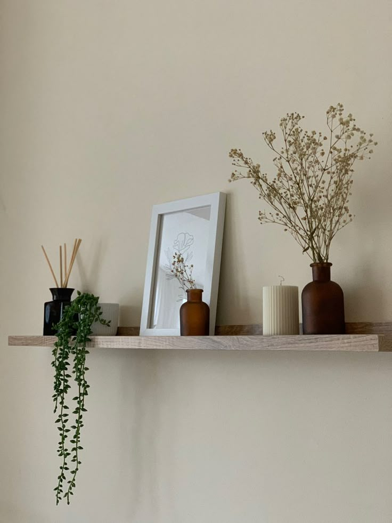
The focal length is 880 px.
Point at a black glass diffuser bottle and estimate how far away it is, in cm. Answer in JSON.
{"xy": [55, 308], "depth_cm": 204.0}
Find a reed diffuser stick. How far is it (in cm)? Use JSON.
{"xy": [64, 263], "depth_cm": 221.6}
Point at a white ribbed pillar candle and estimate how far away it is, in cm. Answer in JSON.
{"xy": [280, 310], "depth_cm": 158.3}
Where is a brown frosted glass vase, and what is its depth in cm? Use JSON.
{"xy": [323, 303], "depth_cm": 152.6}
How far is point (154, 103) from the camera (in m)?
2.002
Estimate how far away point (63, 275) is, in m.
2.203
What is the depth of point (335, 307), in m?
1.523
